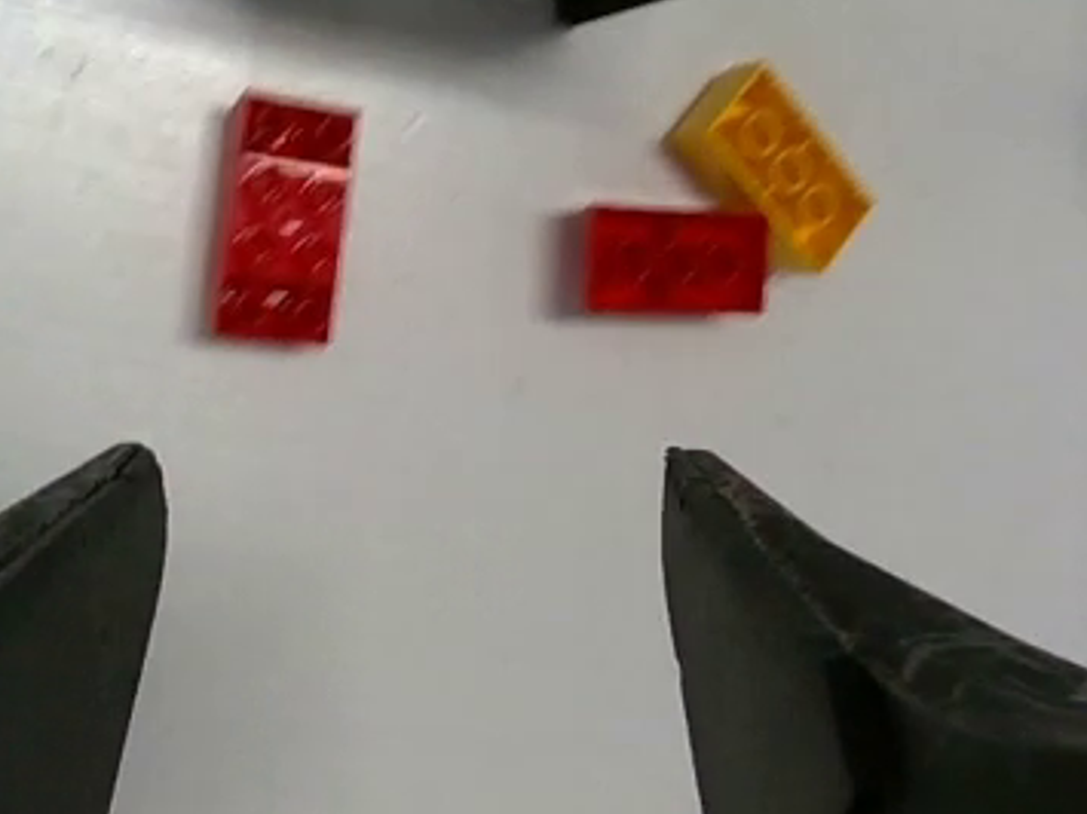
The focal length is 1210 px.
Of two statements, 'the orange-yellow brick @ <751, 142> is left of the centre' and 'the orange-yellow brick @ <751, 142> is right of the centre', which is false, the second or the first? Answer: the first
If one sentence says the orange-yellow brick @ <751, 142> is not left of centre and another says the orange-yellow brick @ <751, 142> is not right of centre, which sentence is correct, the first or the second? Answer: the first
